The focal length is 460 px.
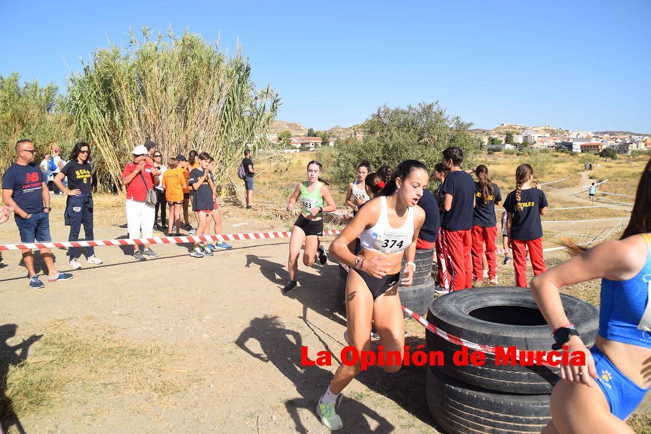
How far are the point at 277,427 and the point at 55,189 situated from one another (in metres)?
17.5

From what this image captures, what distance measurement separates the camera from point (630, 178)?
122 feet

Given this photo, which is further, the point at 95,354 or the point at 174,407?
the point at 95,354

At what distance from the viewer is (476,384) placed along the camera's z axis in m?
3.51

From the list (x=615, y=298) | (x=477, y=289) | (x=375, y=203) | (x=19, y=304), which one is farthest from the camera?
(x=19, y=304)

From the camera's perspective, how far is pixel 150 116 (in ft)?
50.3

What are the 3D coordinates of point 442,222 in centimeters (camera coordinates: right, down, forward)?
(179, 8, 705)

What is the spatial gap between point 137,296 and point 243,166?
8.89 m

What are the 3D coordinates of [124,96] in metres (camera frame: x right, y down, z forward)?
(-6.57, -3.94, 15.07)

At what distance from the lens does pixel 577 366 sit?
6.48 feet

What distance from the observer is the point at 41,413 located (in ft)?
12.7

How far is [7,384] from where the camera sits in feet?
13.7

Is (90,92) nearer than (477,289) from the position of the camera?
No

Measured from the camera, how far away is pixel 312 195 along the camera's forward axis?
6984mm

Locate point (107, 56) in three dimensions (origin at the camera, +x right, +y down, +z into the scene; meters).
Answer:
(-7.01, -5.16, 14.80)

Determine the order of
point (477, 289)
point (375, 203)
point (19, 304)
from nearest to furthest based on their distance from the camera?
point (375, 203), point (477, 289), point (19, 304)

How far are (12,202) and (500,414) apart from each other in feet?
21.6

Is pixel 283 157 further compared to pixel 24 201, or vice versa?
pixel 283 157

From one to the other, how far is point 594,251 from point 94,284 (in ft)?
23.3

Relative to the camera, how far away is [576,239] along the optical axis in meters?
12.9

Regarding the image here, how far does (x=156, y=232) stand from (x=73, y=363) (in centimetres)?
740

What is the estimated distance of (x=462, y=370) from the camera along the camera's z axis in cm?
358

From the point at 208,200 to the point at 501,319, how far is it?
6.34 meters
